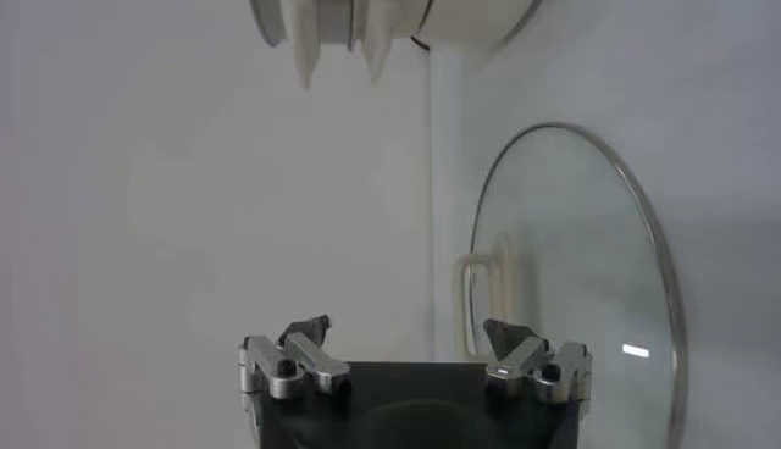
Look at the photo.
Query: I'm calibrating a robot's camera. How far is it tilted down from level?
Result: 10°
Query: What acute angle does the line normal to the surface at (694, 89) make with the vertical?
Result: 0°
